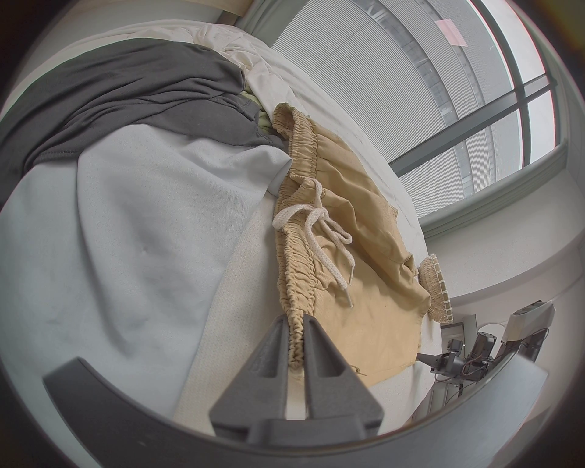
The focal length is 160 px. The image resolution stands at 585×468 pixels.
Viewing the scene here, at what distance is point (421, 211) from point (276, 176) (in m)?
1.917

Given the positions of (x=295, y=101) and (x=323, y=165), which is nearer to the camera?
(x=323, y=165)

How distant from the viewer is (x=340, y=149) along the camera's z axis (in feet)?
0.540

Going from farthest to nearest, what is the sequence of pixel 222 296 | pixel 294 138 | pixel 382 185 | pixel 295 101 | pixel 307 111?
pixel 382 185
pixel 307 111
pixel 295 101
pixel 294 138
pixel 222 296

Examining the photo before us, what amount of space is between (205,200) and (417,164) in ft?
5.088

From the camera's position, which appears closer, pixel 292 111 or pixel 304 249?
pixel 304 249

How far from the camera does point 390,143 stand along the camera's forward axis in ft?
3.517

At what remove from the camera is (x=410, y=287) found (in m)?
0.238

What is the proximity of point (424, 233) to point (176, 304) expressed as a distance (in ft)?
6.941

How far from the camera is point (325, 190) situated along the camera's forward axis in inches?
5.91

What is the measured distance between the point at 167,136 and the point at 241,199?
7.5 centimetres

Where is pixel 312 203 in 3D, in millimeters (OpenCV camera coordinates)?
(18, -29, 143)

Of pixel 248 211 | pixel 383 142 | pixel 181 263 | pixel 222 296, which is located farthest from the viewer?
pixel 383 142

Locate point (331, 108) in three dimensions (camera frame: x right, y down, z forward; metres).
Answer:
(0.152, -0.498, 0.512)

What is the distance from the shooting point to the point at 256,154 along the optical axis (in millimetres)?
126

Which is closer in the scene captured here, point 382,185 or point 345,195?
point 345,195

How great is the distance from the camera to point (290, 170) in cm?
14.5

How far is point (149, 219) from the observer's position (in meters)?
0.068

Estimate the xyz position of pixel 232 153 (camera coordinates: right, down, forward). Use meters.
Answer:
(-0.052, -0.069, 0.121)

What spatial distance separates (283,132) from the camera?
0.565 ft

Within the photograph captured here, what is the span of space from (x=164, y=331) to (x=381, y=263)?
0.798 feet

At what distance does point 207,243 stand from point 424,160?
61.79 inches

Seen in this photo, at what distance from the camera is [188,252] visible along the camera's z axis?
0.275 feet
